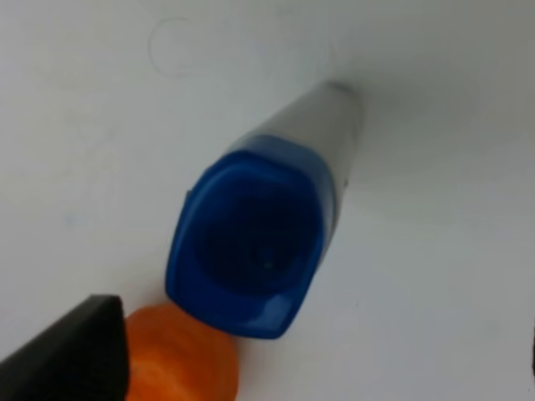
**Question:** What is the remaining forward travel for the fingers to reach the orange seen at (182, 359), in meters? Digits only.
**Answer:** 0.121

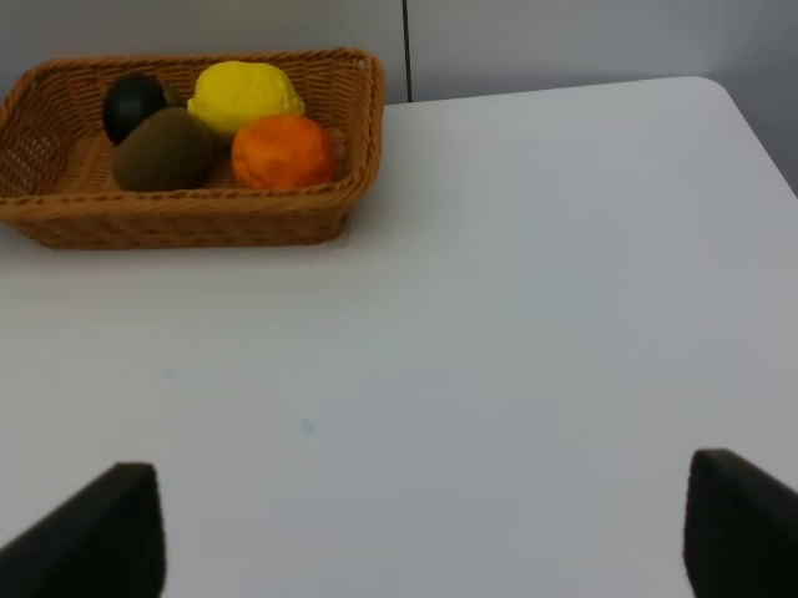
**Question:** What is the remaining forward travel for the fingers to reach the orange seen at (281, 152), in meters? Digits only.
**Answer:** 0.422

